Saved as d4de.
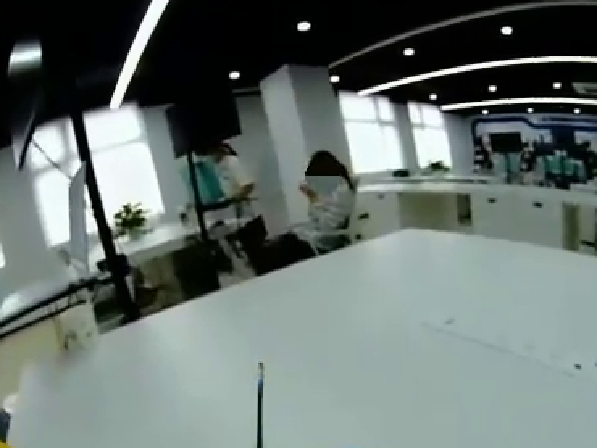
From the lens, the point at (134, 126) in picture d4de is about 3.98 metres away.
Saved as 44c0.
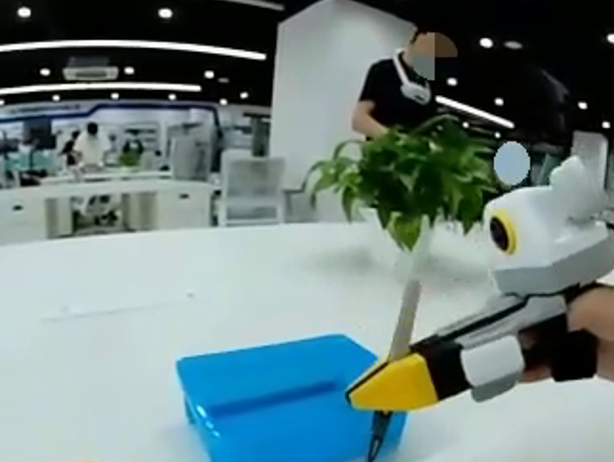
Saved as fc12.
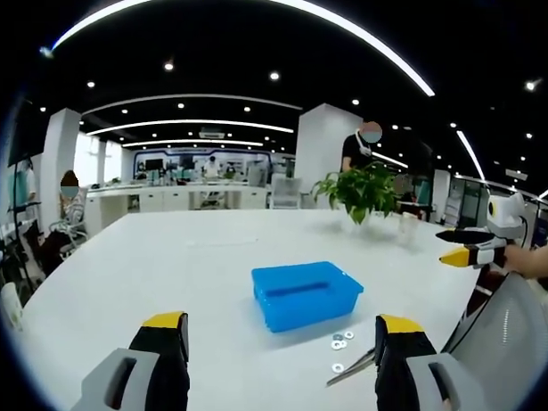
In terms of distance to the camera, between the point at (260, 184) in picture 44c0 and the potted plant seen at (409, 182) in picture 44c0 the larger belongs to the point at (260, 184) in picture 44c0.
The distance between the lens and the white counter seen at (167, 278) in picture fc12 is 0.34 metres.
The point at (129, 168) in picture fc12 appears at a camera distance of 4.72 metres.
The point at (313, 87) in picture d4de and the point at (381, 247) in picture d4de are 3.62 metres apart.
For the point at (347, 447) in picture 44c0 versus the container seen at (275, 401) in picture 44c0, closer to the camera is the point at (347, 447) in picture 44c0.
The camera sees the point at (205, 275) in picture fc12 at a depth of 0.37 metres.
